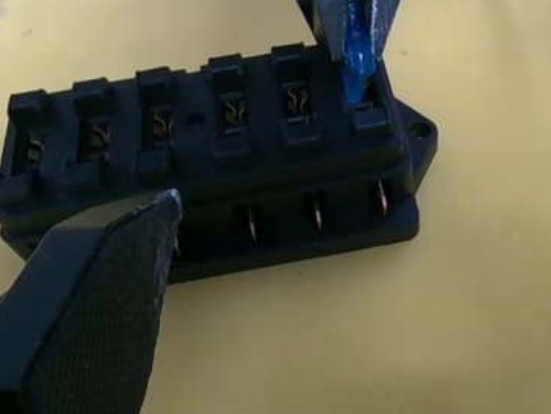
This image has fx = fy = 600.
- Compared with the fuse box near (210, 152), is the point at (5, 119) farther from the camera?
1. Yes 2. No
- 1
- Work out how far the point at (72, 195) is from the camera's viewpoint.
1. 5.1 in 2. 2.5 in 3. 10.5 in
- 1
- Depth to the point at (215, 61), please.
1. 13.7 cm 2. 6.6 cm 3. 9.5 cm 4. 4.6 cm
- 1
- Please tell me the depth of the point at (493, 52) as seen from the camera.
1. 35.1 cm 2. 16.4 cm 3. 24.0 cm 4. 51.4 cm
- 2
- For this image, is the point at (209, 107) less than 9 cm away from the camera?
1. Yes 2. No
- 2
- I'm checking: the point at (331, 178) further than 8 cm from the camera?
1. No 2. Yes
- 2
